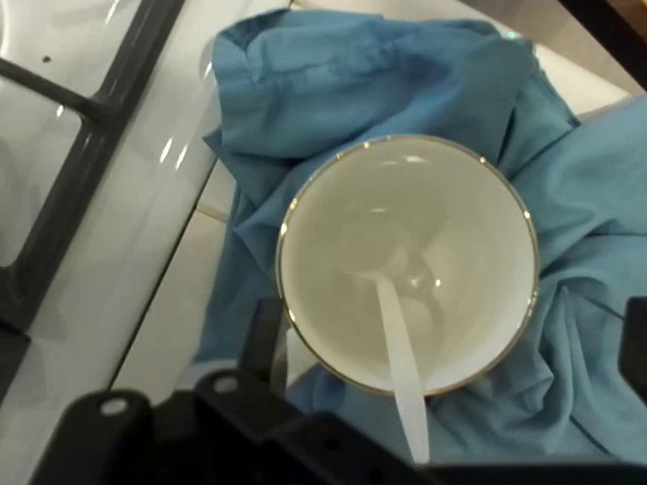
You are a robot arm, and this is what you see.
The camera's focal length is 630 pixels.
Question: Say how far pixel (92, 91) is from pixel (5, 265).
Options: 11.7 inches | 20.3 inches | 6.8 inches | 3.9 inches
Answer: 3.9 inches

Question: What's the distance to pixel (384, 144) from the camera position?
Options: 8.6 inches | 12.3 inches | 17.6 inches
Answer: 8.6 inches

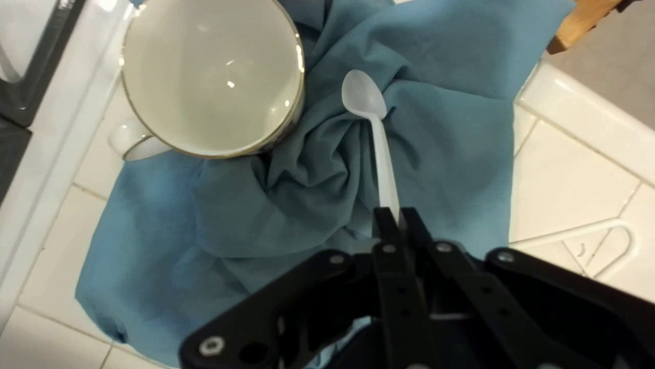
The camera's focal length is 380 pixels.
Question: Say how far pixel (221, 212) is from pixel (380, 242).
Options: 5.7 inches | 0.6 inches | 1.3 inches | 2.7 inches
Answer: 5.7 inches

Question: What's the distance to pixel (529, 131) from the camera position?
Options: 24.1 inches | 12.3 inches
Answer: 12.3 inches

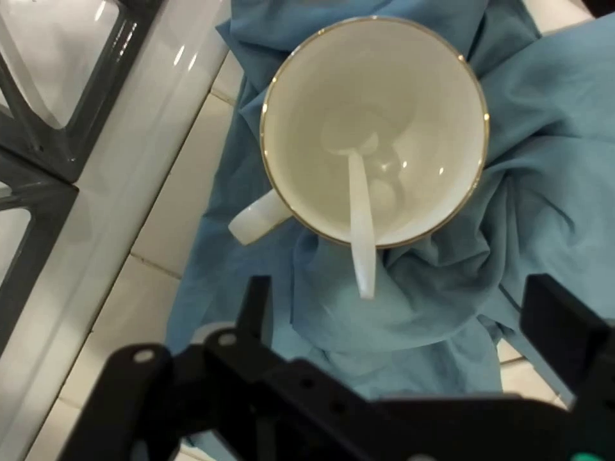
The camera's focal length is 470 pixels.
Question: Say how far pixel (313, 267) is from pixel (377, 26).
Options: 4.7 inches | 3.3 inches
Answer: 4.7 inches

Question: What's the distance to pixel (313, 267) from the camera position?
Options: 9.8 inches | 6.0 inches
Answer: 9.8 inches

